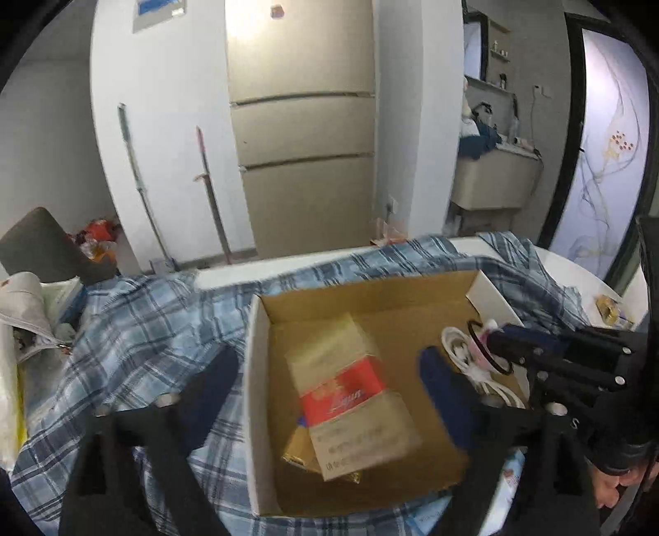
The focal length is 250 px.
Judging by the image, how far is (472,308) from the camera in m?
0.26

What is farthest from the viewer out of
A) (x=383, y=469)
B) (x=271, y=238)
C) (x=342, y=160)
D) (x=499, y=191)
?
(x=499, y=191)

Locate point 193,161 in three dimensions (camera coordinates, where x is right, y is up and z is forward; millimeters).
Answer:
(-759, 651, 1160)

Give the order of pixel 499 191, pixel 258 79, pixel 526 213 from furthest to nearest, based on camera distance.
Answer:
pixel 526 213 > pixel 499 191 > pixel 258 79

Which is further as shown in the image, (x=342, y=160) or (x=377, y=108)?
(x=377, y=108)

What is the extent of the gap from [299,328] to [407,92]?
1.22 m

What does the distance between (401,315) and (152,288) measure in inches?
11.78

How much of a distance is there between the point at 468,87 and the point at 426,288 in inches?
70.32

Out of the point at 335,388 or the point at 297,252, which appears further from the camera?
the point at 297,252

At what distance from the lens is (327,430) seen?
12.5 centimetres

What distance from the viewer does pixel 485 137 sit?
952mm

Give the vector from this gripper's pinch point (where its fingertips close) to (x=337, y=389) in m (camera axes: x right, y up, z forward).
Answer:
(0.005, -0.032, 0.012)

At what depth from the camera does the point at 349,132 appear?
83.4 centimetres

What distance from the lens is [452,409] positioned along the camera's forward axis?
67mm

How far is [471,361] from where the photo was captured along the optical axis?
19.0cm

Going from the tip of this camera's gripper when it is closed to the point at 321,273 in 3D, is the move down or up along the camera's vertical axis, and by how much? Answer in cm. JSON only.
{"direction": "up", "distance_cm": 4.0}

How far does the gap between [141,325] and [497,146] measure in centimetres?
157.1

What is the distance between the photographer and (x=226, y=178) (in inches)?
50.33

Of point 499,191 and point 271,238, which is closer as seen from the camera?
point 271,238

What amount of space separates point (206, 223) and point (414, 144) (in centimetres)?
125.7

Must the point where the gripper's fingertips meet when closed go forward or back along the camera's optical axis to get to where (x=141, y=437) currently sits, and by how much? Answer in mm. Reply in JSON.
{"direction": "back", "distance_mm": 77}

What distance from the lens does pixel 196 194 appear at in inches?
50.56

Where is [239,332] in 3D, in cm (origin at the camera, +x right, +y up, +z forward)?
(-9.1, -5.5, 24.1)

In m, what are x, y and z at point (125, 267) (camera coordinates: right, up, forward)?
(-1.680, 0.088, 1.588)

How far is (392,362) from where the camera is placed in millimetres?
213

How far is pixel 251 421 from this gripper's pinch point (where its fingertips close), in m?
0.07

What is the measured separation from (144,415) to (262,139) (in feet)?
3.01
